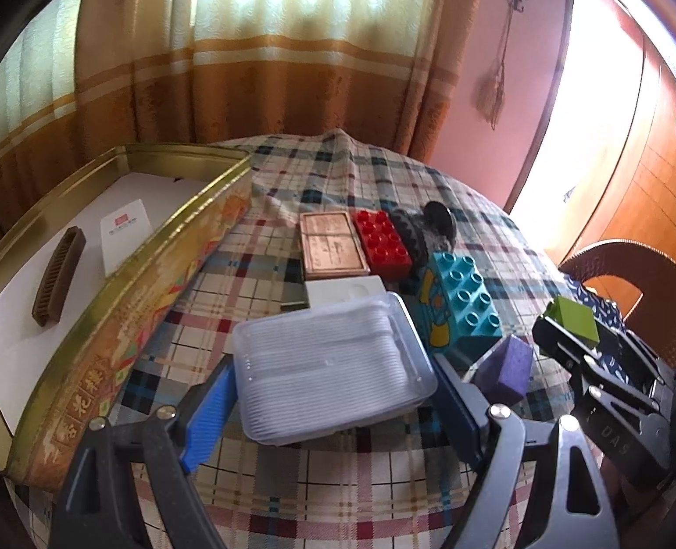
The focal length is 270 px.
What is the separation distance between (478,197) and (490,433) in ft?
1.080

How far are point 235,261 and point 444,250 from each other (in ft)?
0.500

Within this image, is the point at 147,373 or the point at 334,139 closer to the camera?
the point at 147,373

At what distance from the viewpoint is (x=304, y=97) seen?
1.723 ft

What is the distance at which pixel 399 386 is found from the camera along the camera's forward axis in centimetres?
9.6

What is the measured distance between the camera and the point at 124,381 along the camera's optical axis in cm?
10.8

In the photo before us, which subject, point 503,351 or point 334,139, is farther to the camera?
point 334,139

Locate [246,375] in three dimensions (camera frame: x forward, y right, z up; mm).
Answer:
(96, -36, -39)

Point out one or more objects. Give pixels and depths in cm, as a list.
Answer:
- teal brick (463,302): 13.4 cm
- gold tin (121,302): 9.7 cm
- copper plaque (332,245): 18.8 cm
- red brick (382,243): 19.7 cm
- white card (126,238): 13.5 cm
- purple block (505,372): 10.8 cm

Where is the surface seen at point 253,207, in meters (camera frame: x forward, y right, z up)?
(0.240, -0.080, 0.064)

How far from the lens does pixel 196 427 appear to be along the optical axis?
6.4cm

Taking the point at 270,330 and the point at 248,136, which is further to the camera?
the point at 248,136

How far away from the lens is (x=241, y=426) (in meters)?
0.110

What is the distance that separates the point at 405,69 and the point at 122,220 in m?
0.623

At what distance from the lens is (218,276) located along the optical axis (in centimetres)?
17.6

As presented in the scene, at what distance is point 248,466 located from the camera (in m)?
0.096

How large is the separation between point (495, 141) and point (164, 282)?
989 mm

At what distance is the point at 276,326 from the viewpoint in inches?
4.34
